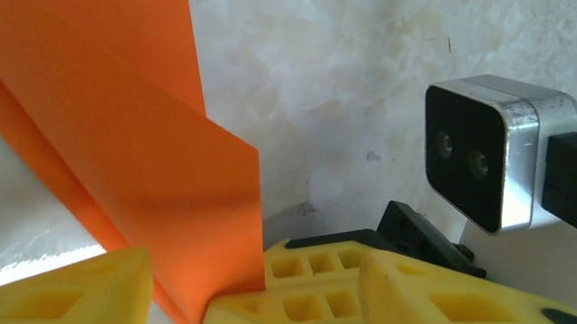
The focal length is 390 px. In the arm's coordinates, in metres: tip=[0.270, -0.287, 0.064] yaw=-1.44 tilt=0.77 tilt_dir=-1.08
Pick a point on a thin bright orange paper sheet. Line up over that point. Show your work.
Thin bright orange paper sheet: at (68, 47)
Where the gripper would land: (217, 242)
Offset right in the image: about -0.028 m
Offset up in the image: about 0.051 m
Image right, in the arm's axes = (cos(yaw), sin(yaw)) = (cos(-1.44), sin(-1.44)) = (0.130, -0.991)
Image up, in the arm's axes = (-sin(yaw), cos(yaw)) = (0.991, 0.130)
Move = offset right * image right + offset up * image up = -0.028 * (0.130, -0.991) + 0.051 * (0.991, 0.130) = (0.047, 0.034) m
New position = tip + move = (0.270, -0.287) + (0.047, 0.034) = (0.317, -0.253) m
Distance to move = sqrt(0.047^2 + 0.034^2) = 0.058 m
Lined up before moving (within 0.02 m)? 0.058 >= 0.02, so no
